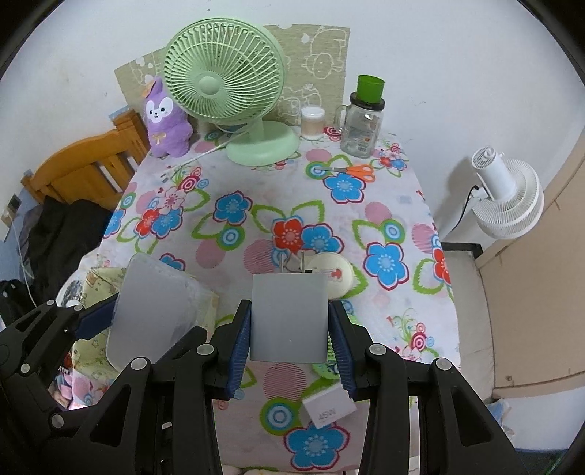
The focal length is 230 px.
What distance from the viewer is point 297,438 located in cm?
21.9

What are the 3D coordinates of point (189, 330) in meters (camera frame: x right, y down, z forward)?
(-0.055, 0.044, 0.109)

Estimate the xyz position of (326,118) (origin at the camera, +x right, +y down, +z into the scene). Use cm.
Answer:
(9.3, -34.3, 51.0)

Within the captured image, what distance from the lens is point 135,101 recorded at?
0.413 meters

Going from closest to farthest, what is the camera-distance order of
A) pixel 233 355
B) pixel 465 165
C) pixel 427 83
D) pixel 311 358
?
1. pixel 233 355
2. pixel 311 358
3. pixel 427 83
4. pixel 465 165

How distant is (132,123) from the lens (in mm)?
429

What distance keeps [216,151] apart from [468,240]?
53.64 inches

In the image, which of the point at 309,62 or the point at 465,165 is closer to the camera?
the point at 309,62

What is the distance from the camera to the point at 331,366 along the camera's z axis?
0.860 feet

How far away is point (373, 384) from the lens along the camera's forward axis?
0.063 metres

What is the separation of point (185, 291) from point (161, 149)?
528 millimetres

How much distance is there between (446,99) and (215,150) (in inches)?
25.04

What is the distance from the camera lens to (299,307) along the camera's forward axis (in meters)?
0.105

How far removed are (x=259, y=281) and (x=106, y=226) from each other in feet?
3.249

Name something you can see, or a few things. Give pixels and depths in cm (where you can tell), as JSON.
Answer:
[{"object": "flowered table", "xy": [395, 205], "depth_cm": 39.3}, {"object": "cream round disc", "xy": [331, 278]}, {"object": "case", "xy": [154, 311], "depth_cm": 11.0}, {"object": "grey plug-in charger block", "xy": [289, 314], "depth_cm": 10.4}]

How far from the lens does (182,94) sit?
27.6cm

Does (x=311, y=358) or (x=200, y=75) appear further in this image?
(x=200, y=75)

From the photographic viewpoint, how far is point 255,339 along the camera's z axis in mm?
103
